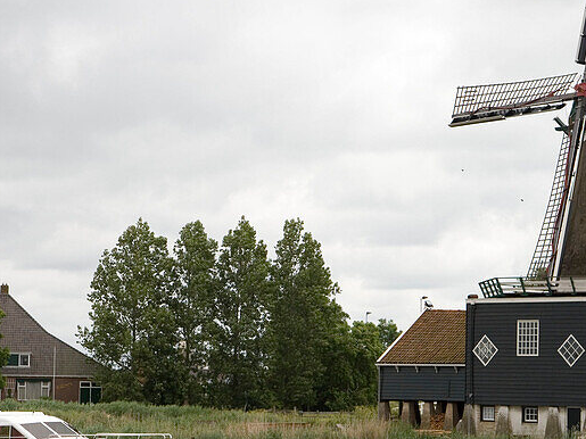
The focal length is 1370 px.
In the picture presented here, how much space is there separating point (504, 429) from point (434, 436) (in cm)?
759

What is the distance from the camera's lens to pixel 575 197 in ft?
189

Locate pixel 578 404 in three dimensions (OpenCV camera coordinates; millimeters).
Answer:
(11587, 7507, 55481)

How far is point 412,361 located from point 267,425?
12.1 m

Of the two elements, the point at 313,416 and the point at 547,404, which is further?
the point at 313,416

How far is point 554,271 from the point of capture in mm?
57114

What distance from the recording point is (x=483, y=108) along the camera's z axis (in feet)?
202

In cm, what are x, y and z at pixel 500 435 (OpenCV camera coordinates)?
(782, 814, 5152)

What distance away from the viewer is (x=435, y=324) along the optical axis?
65.5 m

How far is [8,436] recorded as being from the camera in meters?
36.2

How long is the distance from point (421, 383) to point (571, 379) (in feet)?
30.9

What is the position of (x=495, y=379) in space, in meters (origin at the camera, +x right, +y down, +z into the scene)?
(8.62, 6.81, 58.20)

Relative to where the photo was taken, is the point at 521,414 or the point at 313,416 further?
the point at 313,416

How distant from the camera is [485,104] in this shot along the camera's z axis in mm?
61680

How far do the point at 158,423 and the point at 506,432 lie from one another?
1491 centimetres

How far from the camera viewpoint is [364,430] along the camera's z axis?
160 feet

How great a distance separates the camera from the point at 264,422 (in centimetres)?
5799

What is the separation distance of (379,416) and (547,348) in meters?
10.4

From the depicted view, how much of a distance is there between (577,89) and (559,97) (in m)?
1.36

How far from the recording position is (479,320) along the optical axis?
58.9 m
